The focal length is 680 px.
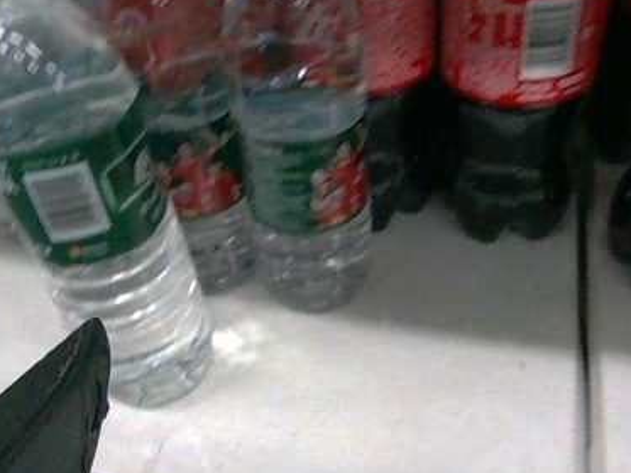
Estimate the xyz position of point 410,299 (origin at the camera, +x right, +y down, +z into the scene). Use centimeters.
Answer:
(5.1, 3.4, 36.7)

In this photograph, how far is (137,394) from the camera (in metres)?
0.329

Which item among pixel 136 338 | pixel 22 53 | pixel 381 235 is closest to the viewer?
pixel 22 53

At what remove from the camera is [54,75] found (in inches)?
8.62

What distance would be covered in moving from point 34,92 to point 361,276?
0.196 metres

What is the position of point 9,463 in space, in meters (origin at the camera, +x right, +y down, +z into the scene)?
(-0.033, 0.024, 0.075)

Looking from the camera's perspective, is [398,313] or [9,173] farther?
[398,313]

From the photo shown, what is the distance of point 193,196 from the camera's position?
328 millimetres

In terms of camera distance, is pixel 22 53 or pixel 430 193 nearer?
pixel 22 53

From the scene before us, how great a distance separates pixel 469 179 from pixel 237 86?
144mm

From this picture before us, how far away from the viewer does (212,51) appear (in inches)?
11.18

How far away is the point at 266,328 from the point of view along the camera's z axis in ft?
1.185

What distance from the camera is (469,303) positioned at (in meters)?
0.363

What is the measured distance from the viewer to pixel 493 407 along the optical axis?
1.052 ft

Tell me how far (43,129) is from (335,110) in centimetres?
11.8

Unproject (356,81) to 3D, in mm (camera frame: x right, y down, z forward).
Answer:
(17, -66, 283)

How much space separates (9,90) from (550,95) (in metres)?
0.228

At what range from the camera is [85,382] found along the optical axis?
0.093 m

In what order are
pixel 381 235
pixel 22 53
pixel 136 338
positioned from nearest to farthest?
pixel 22 53 < pixel 136 338 < pixel 381 235

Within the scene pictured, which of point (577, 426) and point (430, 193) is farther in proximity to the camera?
point (430, 193)

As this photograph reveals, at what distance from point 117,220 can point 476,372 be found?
188 mm

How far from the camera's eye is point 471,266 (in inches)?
14.94

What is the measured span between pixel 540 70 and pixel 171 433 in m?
0.239
